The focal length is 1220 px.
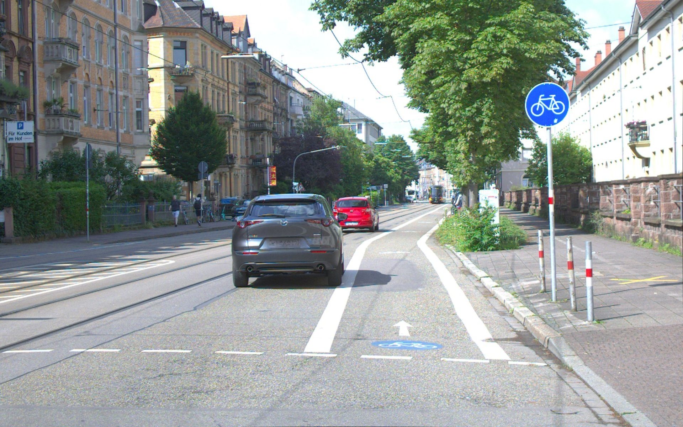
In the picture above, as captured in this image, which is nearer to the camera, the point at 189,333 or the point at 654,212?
the point at 189,333

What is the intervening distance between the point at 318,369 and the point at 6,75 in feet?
147

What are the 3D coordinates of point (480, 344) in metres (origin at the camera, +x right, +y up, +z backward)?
(1.46, -1.40, -12.63)

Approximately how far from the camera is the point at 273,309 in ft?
52.6

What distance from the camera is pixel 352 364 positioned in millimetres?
10873

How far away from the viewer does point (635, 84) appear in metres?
77.1

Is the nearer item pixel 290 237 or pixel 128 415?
pixel 128 415

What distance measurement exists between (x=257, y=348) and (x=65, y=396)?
10.2ft

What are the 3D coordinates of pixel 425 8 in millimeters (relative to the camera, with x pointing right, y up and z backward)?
(3006, 6957, -42442)

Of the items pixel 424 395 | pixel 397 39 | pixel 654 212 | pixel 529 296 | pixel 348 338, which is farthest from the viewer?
pixel 397 39

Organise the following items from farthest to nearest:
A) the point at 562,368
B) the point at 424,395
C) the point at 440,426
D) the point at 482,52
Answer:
the point at 482,52
the point at 562,368
the point at 424,395
the point at 440,426

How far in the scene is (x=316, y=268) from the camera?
62.7 feet

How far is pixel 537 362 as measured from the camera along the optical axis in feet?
37.2

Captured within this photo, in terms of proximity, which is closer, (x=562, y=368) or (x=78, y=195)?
(x=562, y=368)

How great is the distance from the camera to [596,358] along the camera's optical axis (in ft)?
37.4

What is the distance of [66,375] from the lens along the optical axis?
33.3ft

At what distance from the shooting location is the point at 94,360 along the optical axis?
11140 mm

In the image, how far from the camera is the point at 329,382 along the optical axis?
32.6 ft

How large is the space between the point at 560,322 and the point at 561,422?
5.66m

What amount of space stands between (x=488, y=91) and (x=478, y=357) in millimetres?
26590

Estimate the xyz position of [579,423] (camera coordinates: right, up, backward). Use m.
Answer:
(1.64, -1.45, -8.34)

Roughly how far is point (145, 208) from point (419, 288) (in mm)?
40973

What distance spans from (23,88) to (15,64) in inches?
82.6
